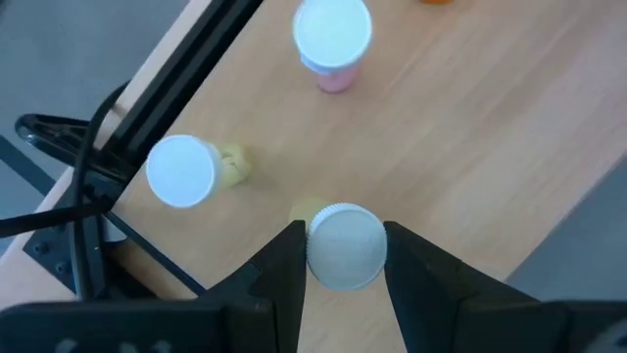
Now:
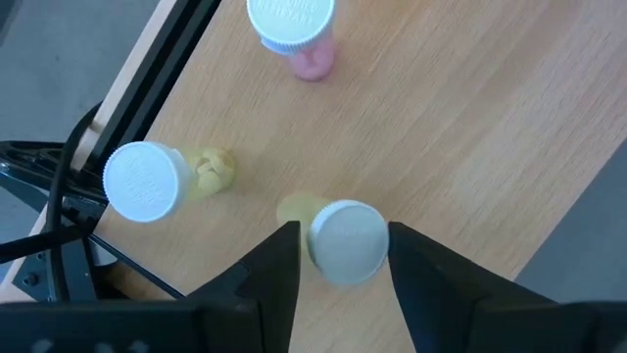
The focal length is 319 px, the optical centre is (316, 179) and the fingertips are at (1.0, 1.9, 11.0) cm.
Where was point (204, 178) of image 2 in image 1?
[225, 171]
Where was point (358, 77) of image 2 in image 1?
[375, 94]
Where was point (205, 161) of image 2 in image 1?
[227, 155]
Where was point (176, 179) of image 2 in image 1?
[213, 173]
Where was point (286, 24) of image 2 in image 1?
[326, 47]
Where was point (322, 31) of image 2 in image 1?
[357, 58]
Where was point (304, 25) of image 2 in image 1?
[341, 50]
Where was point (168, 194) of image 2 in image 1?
[202, 185]
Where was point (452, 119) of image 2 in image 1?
[458, 138]
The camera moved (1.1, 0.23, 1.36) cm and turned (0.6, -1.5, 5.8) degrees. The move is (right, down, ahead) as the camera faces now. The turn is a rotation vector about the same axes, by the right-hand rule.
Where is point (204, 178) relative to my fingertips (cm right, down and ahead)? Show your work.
Match in image 1: (225, 171)
Lens distortion: small
Without the rotation = (225, 171) rotated by (-0.6, 1.5, -5.8) degrees = (234, 183)
Disparity in x = 234 - 204 = 30 px
Pixels from centre = 234 - 316 = -82 px
Depth = (focal length * move right - pixels from centre * move ahead) / disparity = (319 * 1.1 - (-82) * 1.36) / 30 = (350.9 - (-111.52)) / 30 = 462.42 / 30 = 15.4 cm
Right of the camera = (x - centre x) * depth / focal length = (204 - 316) * 15.4 / 319 = -5.4 cm
Down from the camera = (y - centre y) * depth / focal length = (178 - 179) * 15.4 / 319 = 0.0 cm
From the fingertips = (right, down, depth) - fingertips = (-5.4, 0.0, 15.4) - (1.0, 1.9, 11.0) = (-6.4, -1.9, 4.4) cm
Between the fingers? no
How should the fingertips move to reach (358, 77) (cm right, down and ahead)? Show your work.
Match in image 1: (375, 94)
Lens distortion: small
Without the rotation = (375, 94) rotated by (-0.6, 1.5, -5.8) degrees = (375, 91)
Disparity in x = 375 - 358 = 17 px
Pixels from centre = 375 - 316 = 59 px
Depth = (focal length * move right - pixels from centre * move ahead) / disparity = (319 * 1.1 - 59 * 1.36) / 17 = (350.9 - 80.24) / 17 = 270.66 / 17 = 15.9 cm
Right of the camera = (x - centre x) * depth / focal length = (358 - 316) * 15.9 / 319 = 2.1 cm
Down from the camera = (y - centre y) * depth / focal length = (77 - 179) * 15.9 / 319 = -5.1 cm
From the fingertips = (right, down, depth) - fingertips = (2.1, -5.1, 15.9) - (1.0, 1.9, 11.0) = (1.1, -7.0, 4.9) cm
Between the fingers? no
